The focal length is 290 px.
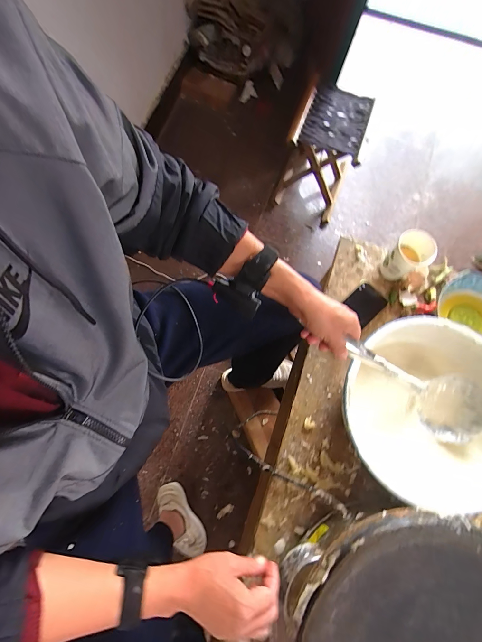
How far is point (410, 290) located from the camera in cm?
65.4

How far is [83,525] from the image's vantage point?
0.399 m

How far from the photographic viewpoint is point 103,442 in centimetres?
29.9

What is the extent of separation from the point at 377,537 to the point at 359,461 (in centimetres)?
16.9

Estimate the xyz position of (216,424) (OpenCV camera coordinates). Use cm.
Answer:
(-8.6, 35.7, 95.7)

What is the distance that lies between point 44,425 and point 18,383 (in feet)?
0.212

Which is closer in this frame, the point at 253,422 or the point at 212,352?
the point at 212,352

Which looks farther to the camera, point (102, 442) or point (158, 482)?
point (158, 482)

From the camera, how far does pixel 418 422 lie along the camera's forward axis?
527mm

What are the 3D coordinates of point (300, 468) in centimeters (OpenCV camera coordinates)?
(10.2, 26.4, 50.2)

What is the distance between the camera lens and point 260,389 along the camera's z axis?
0.910 m

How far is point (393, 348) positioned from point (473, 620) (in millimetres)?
380

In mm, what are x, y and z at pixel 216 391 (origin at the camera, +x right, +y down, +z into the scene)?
(-89, 256, 1004)

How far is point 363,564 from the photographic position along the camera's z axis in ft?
1.127

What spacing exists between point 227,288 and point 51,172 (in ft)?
0.861

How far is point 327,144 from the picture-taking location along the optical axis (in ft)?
3.528

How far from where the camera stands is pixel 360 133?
1086 mm

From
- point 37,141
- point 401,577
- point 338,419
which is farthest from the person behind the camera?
point 338,419

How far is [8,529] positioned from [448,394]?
64.3 cm

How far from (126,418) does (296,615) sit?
311mm

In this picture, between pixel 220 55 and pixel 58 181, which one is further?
pixel 220 55

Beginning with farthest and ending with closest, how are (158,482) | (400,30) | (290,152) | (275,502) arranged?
(400,30) → (290,152) → (158,482) → (275,502)

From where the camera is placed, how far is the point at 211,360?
547mm
